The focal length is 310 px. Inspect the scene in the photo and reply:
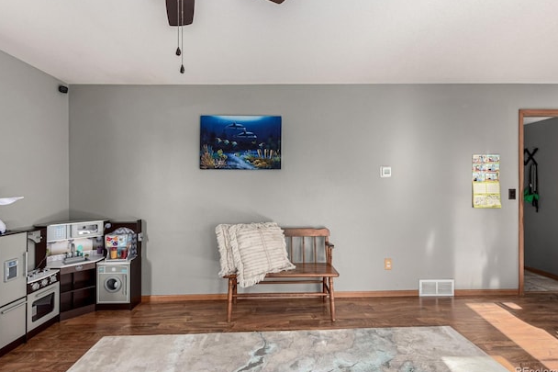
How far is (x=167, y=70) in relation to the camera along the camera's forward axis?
125 inches

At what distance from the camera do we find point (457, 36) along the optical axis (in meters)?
2.45

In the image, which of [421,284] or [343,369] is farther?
[421,284]

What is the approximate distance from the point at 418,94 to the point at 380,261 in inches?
80.3

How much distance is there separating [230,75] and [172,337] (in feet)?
8.61

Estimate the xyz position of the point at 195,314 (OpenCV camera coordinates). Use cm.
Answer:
(-85, 132, 319)

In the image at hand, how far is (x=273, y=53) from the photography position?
2.81 metres

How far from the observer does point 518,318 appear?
9.90ft

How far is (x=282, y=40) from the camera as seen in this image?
101 inches

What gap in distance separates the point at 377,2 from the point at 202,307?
3229 mm

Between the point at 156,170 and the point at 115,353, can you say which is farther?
the point at 156,170

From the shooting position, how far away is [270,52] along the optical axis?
110 inches

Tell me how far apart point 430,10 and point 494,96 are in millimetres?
2213

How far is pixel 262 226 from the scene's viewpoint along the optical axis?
132 inches

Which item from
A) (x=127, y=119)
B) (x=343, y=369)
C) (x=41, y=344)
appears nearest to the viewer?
(x=343, y=369)

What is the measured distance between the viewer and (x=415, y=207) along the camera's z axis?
3671 mm

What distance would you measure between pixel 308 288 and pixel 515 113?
10.6 feet

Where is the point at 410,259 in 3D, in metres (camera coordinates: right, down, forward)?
(1.56, 0.87, 3.65)

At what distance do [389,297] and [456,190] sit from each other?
1495 millimetres

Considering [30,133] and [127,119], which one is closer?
[30,133]

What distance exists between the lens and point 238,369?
2.20 metres

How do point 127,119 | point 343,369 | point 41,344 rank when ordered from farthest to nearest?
point 127,119 > point 41,344 > point 343,369

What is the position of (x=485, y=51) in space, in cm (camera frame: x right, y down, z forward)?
(187, -121, 277)
